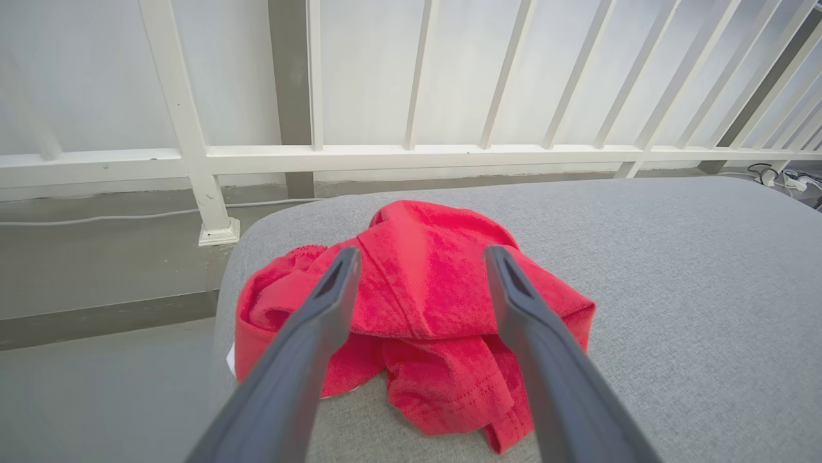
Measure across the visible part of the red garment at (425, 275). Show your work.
Physical size ≈ 12.8 cm
Endpoints: (389, 401), (445, 207)
Size in pixels = √((445 - 389)² + (401 - 207)²) = 202 px
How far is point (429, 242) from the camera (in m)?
0.196
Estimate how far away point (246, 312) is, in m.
0.159
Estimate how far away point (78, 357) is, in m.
0.481
